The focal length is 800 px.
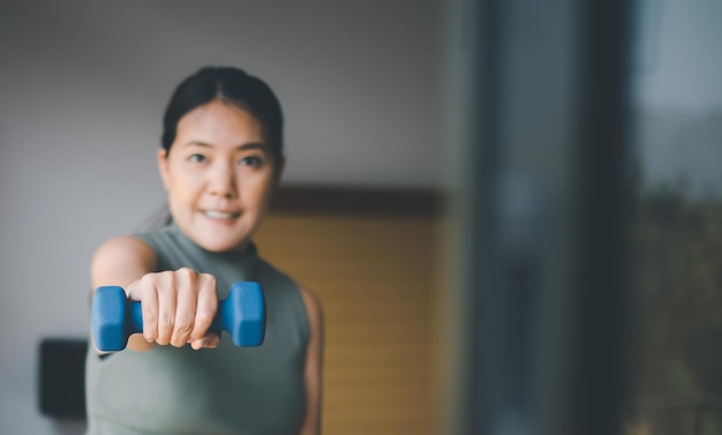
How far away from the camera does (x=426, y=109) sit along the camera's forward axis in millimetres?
1959

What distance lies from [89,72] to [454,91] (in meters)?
1.51

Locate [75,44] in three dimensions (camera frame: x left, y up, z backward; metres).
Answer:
(0.61, 0.37, -1.69)

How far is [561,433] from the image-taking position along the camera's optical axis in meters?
0.31

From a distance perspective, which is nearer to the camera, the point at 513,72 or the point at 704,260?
the point at 513,72

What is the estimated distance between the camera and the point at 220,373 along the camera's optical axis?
79 cm

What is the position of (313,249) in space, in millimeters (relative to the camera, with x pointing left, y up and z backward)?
(119, -81, -1988)

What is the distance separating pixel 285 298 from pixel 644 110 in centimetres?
60

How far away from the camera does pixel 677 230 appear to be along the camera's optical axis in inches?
15.4

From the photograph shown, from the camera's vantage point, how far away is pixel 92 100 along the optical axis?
1701 mm

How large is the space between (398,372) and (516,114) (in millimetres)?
1852

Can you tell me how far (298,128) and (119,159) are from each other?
40cm

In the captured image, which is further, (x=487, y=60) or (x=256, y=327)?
(x=256, y=327)

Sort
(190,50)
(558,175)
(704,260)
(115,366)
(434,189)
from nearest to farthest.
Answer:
(558,175) → (704,260) → (115,366) → (190,50) → (434,189)

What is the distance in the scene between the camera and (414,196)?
2010 millimetres

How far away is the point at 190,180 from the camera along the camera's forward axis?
2.61 ft

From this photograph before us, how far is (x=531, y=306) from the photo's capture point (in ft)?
1.01

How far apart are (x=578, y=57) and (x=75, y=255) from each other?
5.32 feet

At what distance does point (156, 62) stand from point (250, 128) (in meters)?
0.94

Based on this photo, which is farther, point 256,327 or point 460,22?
point 256,327

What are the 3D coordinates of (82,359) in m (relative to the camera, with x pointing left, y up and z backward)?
(0.60, -0.31, -1.72)

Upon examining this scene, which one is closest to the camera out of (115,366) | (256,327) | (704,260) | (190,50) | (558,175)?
(558,175)

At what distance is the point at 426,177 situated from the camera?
201 centimetres
